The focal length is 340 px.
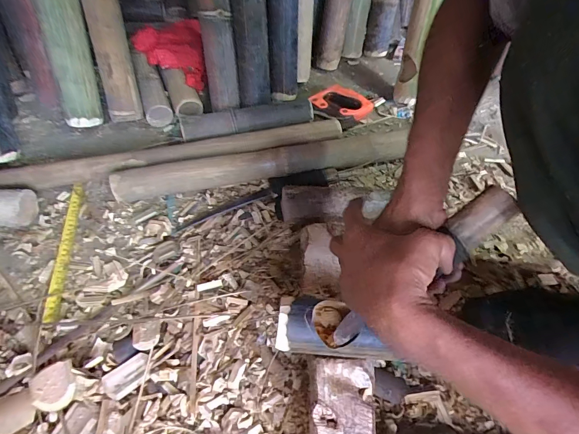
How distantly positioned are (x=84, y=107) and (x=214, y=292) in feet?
1.503

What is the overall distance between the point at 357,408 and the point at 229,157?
1.406ft

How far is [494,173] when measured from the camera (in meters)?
0.667

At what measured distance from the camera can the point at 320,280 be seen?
0.474 m

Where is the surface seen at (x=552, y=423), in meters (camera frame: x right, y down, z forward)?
(0.154, 0.121, 0.197)

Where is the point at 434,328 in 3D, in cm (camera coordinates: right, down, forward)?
(9.9, 7.6, 23.1)

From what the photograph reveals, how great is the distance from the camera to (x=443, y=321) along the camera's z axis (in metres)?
0.234

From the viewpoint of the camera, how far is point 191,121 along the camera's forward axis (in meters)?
0.636

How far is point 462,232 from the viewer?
1.051ft

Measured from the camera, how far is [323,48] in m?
0.817

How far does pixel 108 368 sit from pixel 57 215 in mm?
294

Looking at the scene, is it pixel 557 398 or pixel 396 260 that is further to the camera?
pixel 396 260

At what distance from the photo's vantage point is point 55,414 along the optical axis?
0.406 m

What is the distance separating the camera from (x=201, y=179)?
58.1cm

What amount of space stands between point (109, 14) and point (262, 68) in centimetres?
28.5

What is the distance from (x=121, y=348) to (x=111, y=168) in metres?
0.309

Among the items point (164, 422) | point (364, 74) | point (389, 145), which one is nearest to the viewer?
point (164, 422)

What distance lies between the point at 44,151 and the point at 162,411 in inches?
21.22

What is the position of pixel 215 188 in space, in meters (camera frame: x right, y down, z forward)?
(-0.136, -0.052, 0.617)

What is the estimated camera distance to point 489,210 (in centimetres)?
31.4

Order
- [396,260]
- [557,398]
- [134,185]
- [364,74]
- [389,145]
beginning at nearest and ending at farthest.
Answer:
1. [557,398]
2. [396,260]
3. [134,185]
4. [389,145]
5. [364,74]

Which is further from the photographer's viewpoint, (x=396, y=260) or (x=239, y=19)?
(x=239, y=19)

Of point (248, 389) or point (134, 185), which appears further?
point (134, 185)
